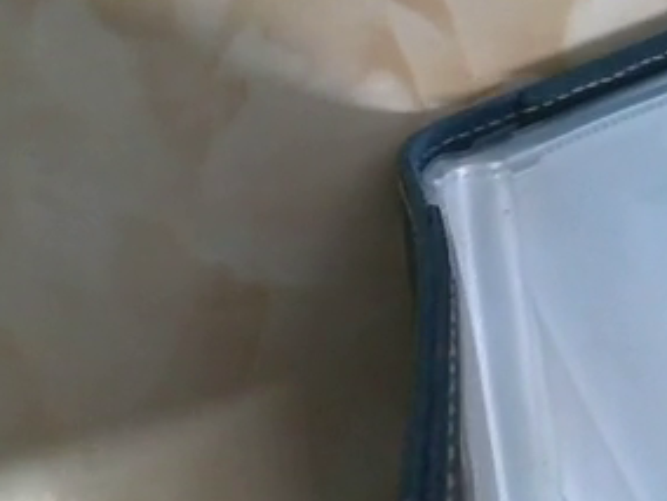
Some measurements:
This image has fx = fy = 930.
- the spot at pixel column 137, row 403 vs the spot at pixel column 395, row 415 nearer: The spot at pixel column 137, row 403
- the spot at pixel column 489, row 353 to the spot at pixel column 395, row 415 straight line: 0.7 inches
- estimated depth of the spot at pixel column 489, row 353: 5.1 inches
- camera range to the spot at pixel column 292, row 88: 4.7 inches
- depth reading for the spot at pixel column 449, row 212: 5.0 inches
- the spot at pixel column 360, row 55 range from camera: 4.9 inches
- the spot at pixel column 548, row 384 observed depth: 5.4 inches
